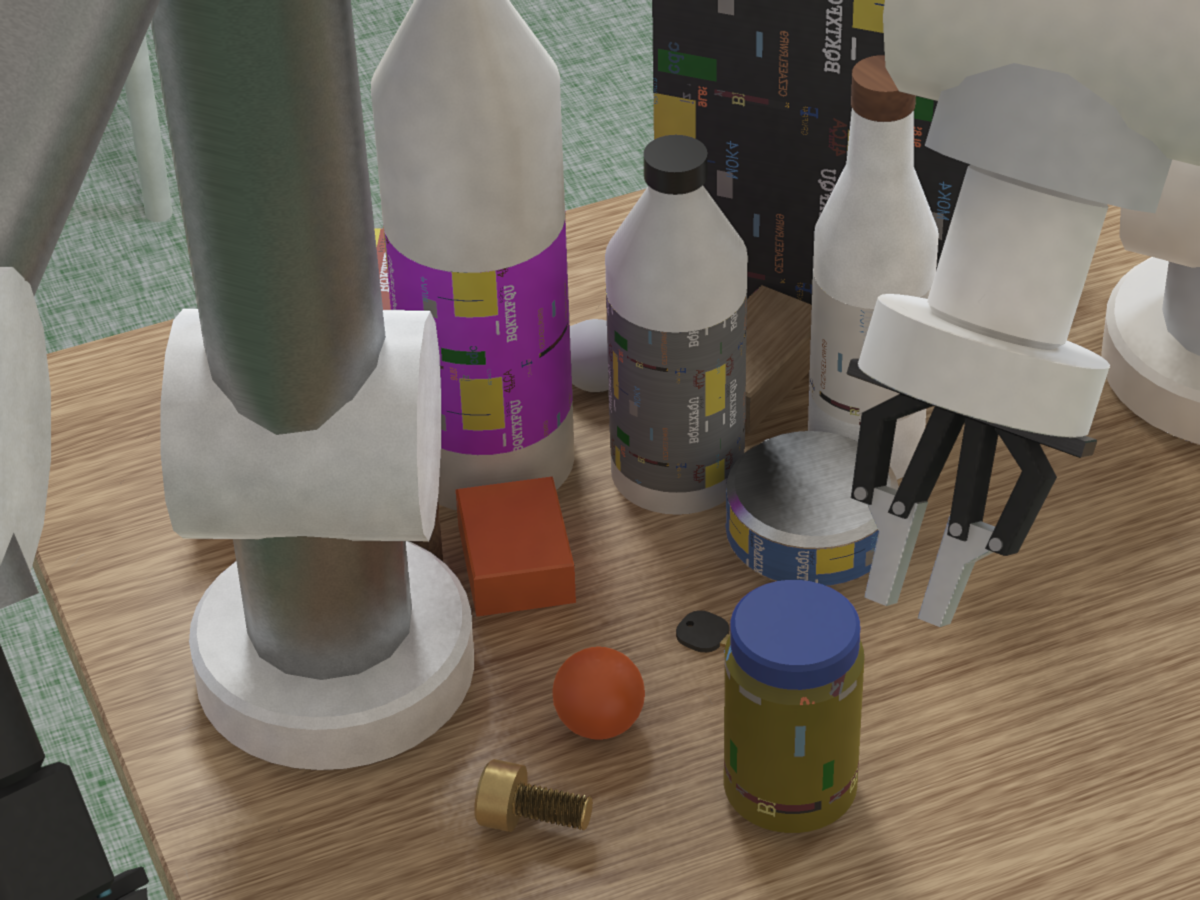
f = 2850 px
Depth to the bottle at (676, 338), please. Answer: 1.36 meters
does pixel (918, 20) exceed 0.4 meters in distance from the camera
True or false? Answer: true
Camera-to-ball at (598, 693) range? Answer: 1.30 meters
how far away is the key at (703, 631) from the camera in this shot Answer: 1.37 meters
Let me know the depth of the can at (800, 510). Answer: 1.39 meters
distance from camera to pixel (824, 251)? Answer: 1.37 meters
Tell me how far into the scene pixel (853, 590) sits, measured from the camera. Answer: 1.39 meters
